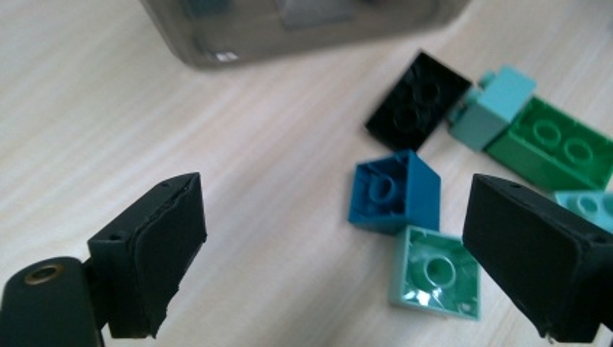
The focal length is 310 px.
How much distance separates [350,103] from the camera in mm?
188

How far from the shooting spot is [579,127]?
0.517ft

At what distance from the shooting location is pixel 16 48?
0.20m

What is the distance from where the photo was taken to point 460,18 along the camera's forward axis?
22.0cm

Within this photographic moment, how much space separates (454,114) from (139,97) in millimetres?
183

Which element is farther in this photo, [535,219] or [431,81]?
[431,81]

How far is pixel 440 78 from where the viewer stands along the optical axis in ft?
0.52

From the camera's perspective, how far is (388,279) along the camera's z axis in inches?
5.84

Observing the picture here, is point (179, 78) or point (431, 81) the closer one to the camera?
point (431, 81)

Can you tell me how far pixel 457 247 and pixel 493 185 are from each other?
61mm

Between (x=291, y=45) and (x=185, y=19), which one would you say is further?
(x=291, y=45)

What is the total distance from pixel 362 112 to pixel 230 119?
77 mm

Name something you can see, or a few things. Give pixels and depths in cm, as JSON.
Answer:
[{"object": "light teal brick", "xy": [496, 106], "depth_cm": 15.1}, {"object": "pale green brick", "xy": [437, 273], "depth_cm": 13.4}, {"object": "black brick", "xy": [421, 97], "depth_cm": 16.4}, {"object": "dark blue brick", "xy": [396, 193], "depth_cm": 14.0}]

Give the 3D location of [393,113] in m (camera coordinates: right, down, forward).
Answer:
(0.047, -0.032, 0.168)

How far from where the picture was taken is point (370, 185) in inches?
6.00

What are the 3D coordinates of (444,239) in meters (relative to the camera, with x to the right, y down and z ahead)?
(0.059, 0.028, 0.134)

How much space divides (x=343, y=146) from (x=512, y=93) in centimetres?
8.8

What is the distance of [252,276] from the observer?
148 millimetres
